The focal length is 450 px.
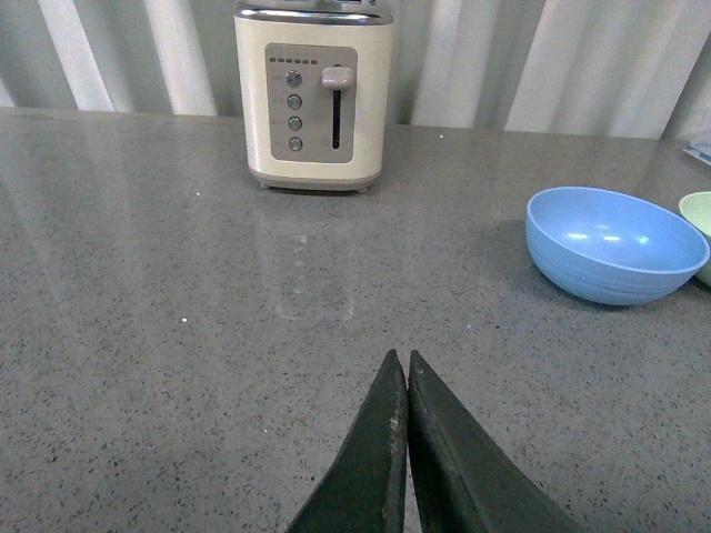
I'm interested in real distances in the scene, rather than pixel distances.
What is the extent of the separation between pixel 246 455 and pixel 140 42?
0.69m

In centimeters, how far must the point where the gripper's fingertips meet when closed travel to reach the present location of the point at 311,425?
16.7

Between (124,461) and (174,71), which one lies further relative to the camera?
(174,71)

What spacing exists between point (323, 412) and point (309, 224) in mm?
228

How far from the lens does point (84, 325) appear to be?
0.31m

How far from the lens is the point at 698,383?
29.0cm

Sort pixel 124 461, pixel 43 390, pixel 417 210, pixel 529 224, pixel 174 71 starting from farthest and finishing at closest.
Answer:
pixel 174 71, pixel 417 210, pixel 529 224, pixel 43 390, pixel 124 461

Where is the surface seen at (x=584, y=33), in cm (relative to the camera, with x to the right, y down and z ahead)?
(33.9, -35.3, 64.8)

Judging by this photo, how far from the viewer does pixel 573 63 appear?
2.226 ft

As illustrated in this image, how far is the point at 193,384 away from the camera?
0.895 feet

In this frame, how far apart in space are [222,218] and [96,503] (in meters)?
0.29

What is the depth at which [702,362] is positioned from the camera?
1.005 feet

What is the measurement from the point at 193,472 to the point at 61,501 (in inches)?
2.40

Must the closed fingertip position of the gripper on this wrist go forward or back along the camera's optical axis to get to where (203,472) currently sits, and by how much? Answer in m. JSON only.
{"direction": "forward", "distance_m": 0.125}

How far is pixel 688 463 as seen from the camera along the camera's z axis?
24.1 cm

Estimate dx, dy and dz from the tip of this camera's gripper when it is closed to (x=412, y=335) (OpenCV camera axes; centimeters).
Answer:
(3.2, 2.4, 21.5)

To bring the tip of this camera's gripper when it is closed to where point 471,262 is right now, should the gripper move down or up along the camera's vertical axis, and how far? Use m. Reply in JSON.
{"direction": "up", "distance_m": 0.031}

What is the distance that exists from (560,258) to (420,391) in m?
0.28

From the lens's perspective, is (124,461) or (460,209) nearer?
(124,461)

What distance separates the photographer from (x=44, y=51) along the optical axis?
2.243 ft

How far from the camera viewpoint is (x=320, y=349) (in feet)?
0.99

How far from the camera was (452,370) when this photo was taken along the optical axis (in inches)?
11.45

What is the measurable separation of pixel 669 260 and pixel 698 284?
0.06 m

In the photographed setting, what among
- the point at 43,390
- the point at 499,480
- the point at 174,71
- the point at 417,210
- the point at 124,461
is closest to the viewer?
the point at 499,480

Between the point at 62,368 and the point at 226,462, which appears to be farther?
the point at 62,368

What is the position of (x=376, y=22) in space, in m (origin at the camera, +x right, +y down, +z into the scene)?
(0.018, -0.222, 0.390)

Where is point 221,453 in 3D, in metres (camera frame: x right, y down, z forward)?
(-0.071, 0.096, 0.235)
